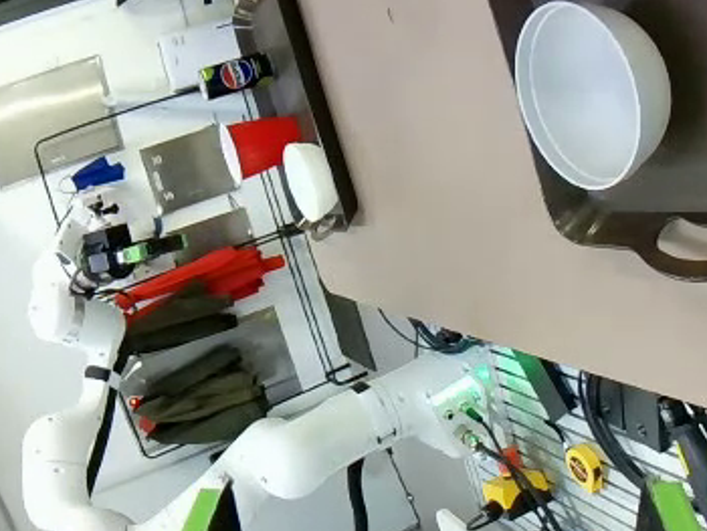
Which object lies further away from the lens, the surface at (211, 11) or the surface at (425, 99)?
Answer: the surface at (211, 11)
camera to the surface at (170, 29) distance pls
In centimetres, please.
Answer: 402 cm
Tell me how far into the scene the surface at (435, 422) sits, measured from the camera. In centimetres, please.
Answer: 114 cm
